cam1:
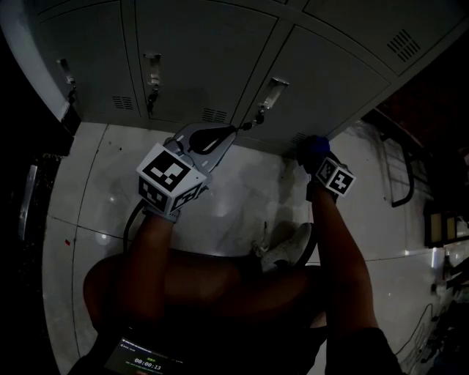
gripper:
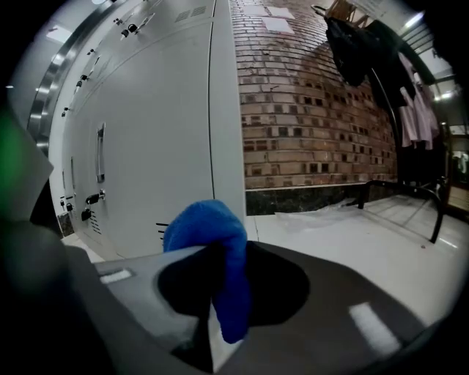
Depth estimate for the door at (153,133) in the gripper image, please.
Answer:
About 10.5 centimeters
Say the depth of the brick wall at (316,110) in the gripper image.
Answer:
About 45.1 centimeters
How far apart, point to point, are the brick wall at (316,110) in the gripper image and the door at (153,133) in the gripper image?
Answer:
About 72.5 centimeters
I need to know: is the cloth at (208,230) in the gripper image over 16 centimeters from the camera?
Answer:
No
